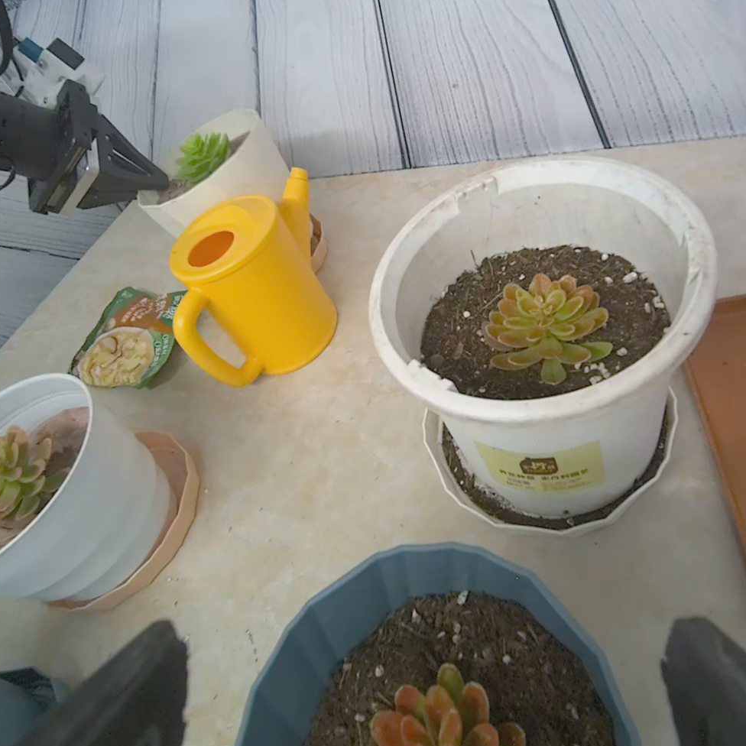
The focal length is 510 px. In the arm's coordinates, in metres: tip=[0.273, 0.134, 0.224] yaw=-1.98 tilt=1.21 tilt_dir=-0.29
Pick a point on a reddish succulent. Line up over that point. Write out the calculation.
Reddish succulent: at (445, 720)
Spot straight below the gripper: (533, 725)
Offset right in the picture: about -0.029 m
Offset up in the picture: about 0.001 m
Picture right, in the arm's axes = (cos(yaw), sin(yaw)) = (cos(-1.98), sin(-1.98)) = (-0.398, -0.917)
Picture up, in the arm's axes = (-sin(yaw), cos(yaw)) = (0.917, -0.398)
Move = offset right * picture right + offset up * picture up = -0.029 * (-0.398, -0.917) + 0.001 * (0.917, -0.398) = (0.012, 0.026) m
Goal = tip + move = (0.273, 0.134) + (0.012, 0.026) = (0.285, 0.160) m
Distance to move = sqrt(0.012^2 + 0.026^2) = 0.029 m
Already lined up (within 0.02 m)? 0.029 >= 0.02, so no
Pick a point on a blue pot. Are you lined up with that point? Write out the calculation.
Blue pot: at (343, 625)
Spot straight below the gripper: (533, 725)
Offset right in the picture: about -0.073 m
Offset up in the picture: about 0.033 m
Picture right, in the arm's axes = (cos(yaw), sin(yaw)) = (cos(-1.98), sin(-1.98)) = (-0.398, -0.917)
Picture up, in the arm's axes = (-sin(yaw), cos(yaw)) = (0.917, -0.398)
Move = offset right * picture right + offset up * picture up = -0.073 * (-0.398, -0.917) + 0.033 * (0.917, -0.398) = (0.059, 0.054) m
Goal = tip + move = (0.273, 0.134) + (0.059, 0.054) = (0.332, 0.188) m
Distance to move = sqrt(0.059^2 + 0.054^2) = 0.080 m
Lined up (within 0.02 m)? 0.080 >= 0.02, so no
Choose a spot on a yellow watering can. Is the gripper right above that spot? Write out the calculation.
Yellow watering can: at (254, 300)
Spot straight below the gripper: (533, 725)
Offset right in the picture: about -0.182 m
Offset up in the picture: about 0.254 m
Picture right, in the arm's axes = (cos(yaw), sin(yaw)) = (cos(-1.98), sin(-1.98)) = (-0.398, -0.917)
Picture up, in the arm's axes = (-sin(yaw), cos(yaw)) = (0.917, -0.398)
Move = offset right * picture right + offset up * picture up = -0.182 * (-0.398, -0.917) + 0.254 * (0.917, -0.398) = (0.305, 0.066) m
Goal = tip + move = (0.273, 0.134) + (0.305, 0.066) = (0.578, 0.200) m
Distance to move = sqrt(0.305^2 + 0.066^2) = 0.312 m
Lined up (within 0.02 m)? 0.312 >= 0.02, so no
